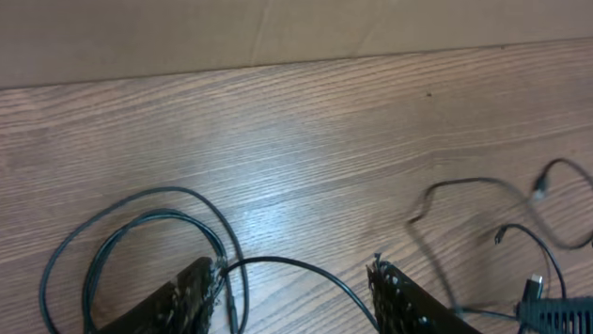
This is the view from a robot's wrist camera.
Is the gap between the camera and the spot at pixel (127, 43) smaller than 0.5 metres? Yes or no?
Yes
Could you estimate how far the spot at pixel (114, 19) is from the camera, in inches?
Roughly 10.1 inches
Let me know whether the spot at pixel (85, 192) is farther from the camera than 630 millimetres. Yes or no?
No
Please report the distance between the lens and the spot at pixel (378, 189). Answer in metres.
Roughly 0.398 metres
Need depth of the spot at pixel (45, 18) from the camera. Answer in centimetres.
Roughly 23.8 centimetres
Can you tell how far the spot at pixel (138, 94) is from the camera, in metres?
Roughly 0.340 metres
